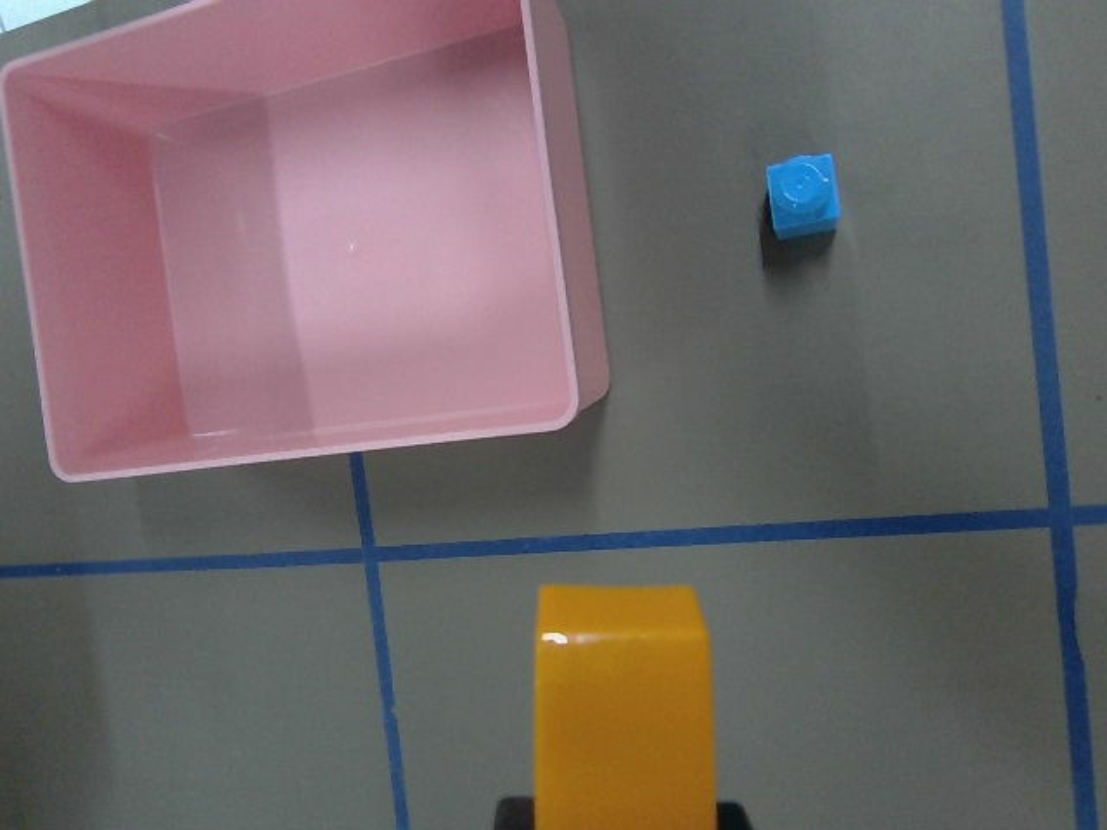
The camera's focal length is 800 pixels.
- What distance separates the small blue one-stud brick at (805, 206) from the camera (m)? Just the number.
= 0.373
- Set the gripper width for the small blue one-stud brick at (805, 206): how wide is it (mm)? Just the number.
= 32
